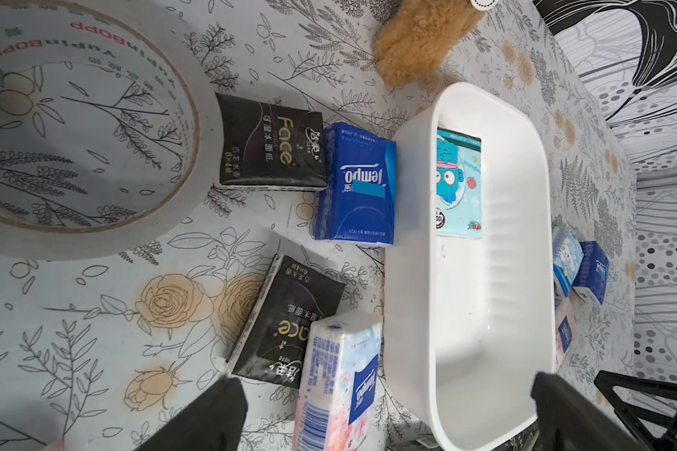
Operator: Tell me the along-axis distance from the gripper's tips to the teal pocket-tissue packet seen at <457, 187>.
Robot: 14.4 cm
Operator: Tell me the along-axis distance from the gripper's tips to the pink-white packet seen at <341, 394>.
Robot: 4.7 cm
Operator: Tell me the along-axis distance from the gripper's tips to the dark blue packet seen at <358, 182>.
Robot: 13.3 cm
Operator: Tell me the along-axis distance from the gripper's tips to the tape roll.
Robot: 8.6 cm
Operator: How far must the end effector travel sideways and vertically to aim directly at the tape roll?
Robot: 15.2 cm left and 6.2 cm up
